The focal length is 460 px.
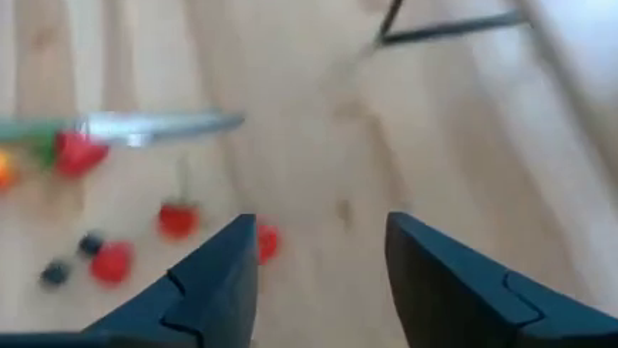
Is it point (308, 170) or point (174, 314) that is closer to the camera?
point (174, 314)

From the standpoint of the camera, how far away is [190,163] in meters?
0.326

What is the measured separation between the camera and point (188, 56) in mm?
359

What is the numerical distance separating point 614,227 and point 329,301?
218 millimetres

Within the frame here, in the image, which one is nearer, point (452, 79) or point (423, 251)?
point (423, 251)

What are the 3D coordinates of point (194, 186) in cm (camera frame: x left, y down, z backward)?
(8.0, 0.8, -32.0)

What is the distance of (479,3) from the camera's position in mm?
414

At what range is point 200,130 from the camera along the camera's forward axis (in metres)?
0.336

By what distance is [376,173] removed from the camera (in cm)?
34.0

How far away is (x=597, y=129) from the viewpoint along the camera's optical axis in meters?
0.201

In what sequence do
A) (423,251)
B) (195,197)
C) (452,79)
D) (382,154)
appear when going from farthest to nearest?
1. (452,79)
2. (382,154)
3. (195,197)
4. (423,251)

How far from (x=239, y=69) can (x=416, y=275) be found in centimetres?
29.3

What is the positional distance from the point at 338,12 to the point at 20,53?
0.254 metres

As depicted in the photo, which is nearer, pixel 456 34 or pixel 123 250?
pixel 123 250

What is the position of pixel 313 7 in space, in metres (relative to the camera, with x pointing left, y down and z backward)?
(-0.004, -0.141, -0.390)

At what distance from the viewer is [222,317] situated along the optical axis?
0.225 feet

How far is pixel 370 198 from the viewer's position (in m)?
0.333

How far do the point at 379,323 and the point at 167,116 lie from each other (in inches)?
8.10

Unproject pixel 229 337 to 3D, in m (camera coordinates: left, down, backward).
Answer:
(0.013, 0.026, -0.075)

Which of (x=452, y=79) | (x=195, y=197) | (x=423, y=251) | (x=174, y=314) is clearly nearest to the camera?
(x=174, y=314)

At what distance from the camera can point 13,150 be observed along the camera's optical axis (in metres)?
0.312

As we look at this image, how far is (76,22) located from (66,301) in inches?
8.54

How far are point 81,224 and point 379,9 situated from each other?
0.290 metres
